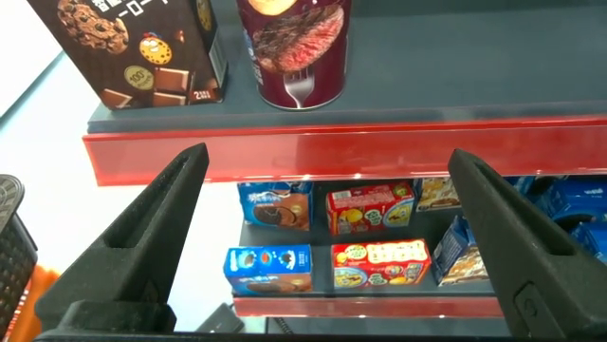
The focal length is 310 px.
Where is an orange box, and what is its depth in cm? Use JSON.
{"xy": [376, 264], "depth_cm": 47.7}
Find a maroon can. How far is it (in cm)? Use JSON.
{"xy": [296, 28], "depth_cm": 17.1}
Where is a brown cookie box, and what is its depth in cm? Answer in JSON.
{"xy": [142, 44], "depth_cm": 18.7}
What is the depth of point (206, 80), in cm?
20.9
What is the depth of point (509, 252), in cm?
8.7
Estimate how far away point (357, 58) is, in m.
0.246
